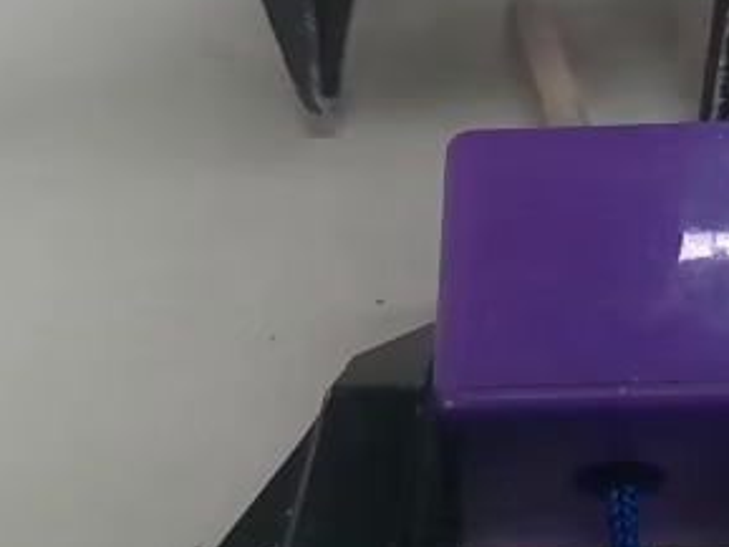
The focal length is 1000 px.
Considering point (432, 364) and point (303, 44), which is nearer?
point (432, 364)

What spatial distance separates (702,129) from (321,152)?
0.054m

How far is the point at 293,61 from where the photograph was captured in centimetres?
12.3

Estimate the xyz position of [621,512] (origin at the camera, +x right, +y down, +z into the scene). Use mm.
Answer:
(21, 20, 80)

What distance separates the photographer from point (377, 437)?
73 millimetres

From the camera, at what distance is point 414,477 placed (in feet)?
0.228

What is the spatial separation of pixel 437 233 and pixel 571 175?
32 mm

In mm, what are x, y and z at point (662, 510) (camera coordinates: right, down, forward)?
(26, 21, 84)

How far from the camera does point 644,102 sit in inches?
4.83

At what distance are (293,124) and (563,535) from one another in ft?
0.222

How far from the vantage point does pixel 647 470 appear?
7.9 centimetres

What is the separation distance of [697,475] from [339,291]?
49 mm

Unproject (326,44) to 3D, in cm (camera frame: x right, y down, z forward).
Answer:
(-0.4, -2.8, 12.4)

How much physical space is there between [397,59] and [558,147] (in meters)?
0.051

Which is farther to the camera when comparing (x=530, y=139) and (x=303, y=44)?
(x=303, y=44)

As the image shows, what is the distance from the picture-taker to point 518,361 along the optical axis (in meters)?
0.076

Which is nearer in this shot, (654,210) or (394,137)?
(654,210)

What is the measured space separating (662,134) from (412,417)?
3.7 centimetres

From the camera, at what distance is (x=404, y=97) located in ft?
0.433

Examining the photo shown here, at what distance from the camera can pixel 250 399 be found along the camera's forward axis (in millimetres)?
108

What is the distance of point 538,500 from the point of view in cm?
8.4
